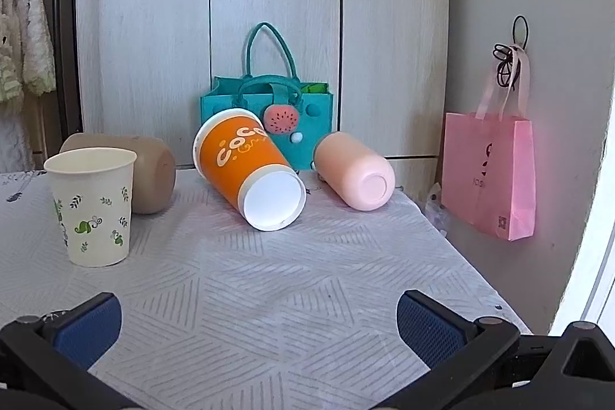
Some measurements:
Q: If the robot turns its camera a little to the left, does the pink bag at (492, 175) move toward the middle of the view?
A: no
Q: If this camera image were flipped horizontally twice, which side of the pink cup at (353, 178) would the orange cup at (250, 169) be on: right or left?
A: left
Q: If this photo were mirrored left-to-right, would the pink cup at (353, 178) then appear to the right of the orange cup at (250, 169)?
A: no
